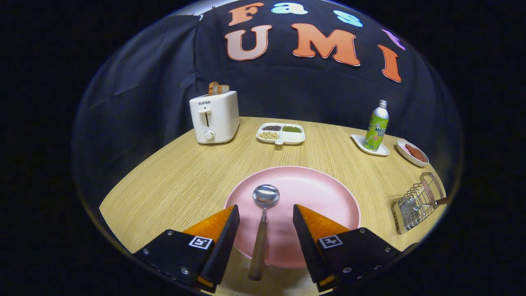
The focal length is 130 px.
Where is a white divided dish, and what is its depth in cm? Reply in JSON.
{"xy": [281, 134], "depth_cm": 42.8}
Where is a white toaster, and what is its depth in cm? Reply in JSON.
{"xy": [214, 117], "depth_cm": 34.0}
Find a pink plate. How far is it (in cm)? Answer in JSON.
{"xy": [324, 193], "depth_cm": 21.4}
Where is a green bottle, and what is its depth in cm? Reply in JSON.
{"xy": [376, 126], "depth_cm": 30.4}
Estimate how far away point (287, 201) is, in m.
0.205
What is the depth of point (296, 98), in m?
0.626
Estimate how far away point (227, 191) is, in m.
0.231
